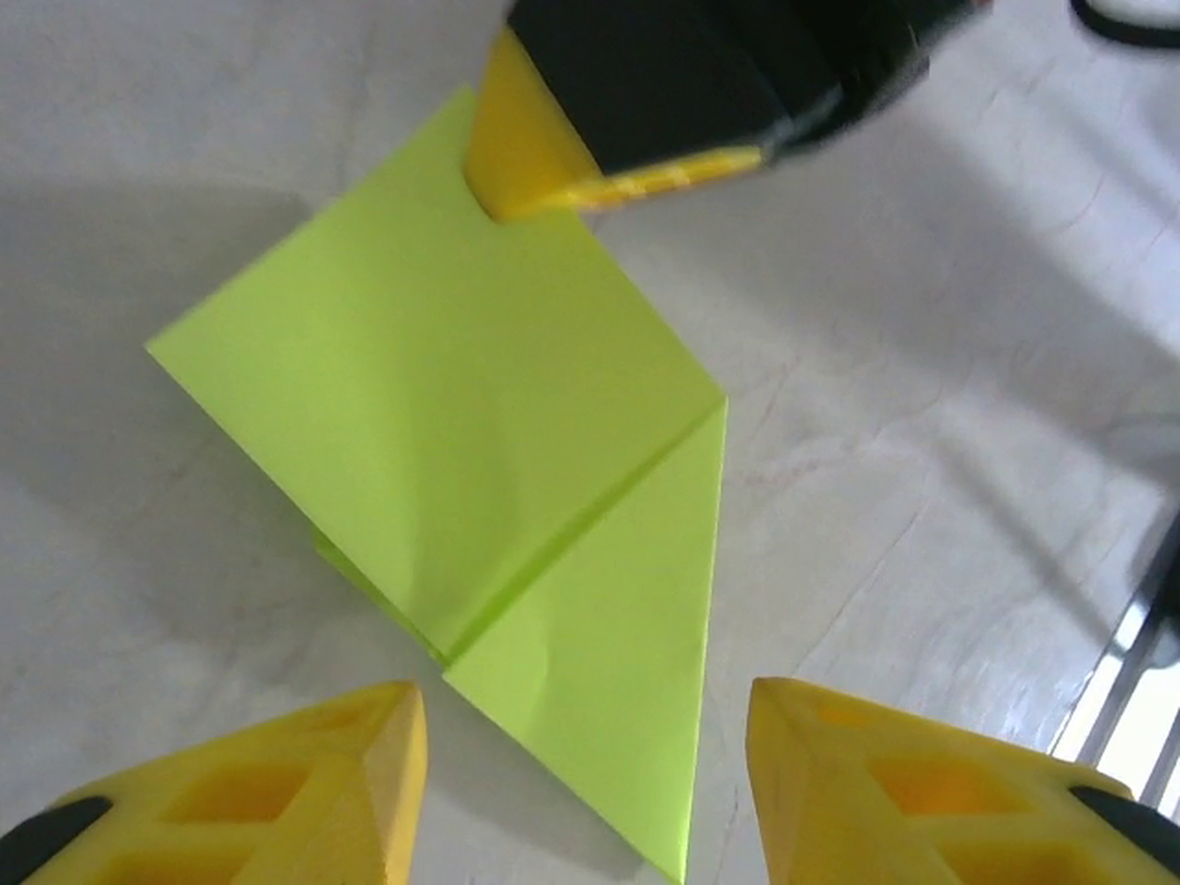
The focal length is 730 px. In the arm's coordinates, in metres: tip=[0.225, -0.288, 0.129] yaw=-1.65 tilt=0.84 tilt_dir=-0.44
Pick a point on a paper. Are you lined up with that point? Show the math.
Paper: pixel (493, 432)
Going straight down, the gripper lands at: (447, 702)
Offset right in the picture ≈ 0.003 m
Offset up in the picture ≈ 0.060 m
Picture right, in the arm's axes = (cos(yaw), sin(yaw)) = (cos(-1.65), sin(-1.65)) = (-0.079, -0.997)
Picture up, in the arm's axes = (-sin(yaw), cos(yaw)) = (0.997, -0.079)
Move = offset right × picture right + offset up × picture up = 0.003 × (-0.079, -0.997) + 0.060 × (0.997, -0.079) = (0.060, -0.008) m
Goal = tip + move = (0.225, -0.288) + (0.060, -0.008) = (0.285, -0.296) m
Length of the move = √(0.060² + (-0.008)²) = 0.061 m
Lined up (within 0.02 m)? 0.061 ≥ 0.02, so no
